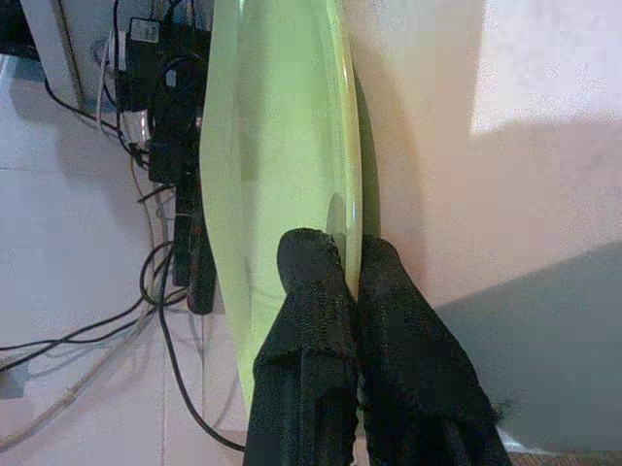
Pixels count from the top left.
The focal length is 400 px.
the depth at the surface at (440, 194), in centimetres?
That's 8.9 centimetres.
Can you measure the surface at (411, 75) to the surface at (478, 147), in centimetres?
Roughly 2.7 centimetres in a straight line.
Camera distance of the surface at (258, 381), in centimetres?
The surface at (258, 381) sits about 6.4 centimetres away.
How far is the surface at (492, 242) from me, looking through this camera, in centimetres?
8.0 centimetres, roughly.
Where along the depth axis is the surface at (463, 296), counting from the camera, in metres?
About 0.085 metres.
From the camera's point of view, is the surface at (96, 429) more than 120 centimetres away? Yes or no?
No.
